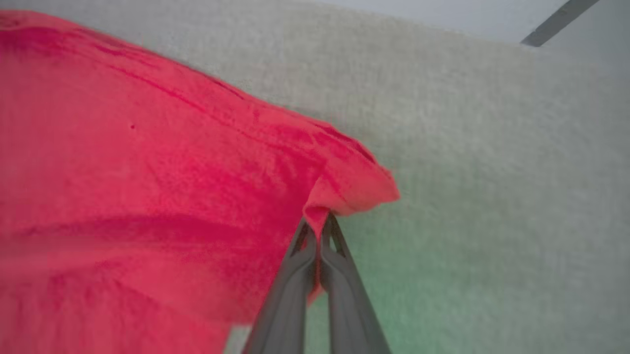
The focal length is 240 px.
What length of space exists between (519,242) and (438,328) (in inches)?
2.71

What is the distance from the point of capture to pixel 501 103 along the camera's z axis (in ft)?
0.506

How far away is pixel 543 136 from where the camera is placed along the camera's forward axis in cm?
15.1

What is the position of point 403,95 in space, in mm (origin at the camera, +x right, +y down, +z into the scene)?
(57, -51, 154)

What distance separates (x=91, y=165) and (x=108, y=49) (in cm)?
8.1

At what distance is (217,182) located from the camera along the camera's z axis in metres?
0.136

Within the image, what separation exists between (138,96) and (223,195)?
93 millimetres

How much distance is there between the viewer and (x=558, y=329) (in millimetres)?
133

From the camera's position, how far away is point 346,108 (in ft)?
0.497

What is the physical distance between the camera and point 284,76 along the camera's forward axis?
0.156 meters

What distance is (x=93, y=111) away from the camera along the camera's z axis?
15.2 centimetres

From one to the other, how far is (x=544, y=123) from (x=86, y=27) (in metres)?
0.318

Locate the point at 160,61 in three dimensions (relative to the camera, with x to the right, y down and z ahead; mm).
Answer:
(-100, -76, 157)

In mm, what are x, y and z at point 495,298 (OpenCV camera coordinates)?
(102, 68, 134)

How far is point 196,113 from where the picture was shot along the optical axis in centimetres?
15.2

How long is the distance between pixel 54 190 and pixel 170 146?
0.238ft

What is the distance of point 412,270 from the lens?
0.440 ft

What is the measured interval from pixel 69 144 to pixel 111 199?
52 mm
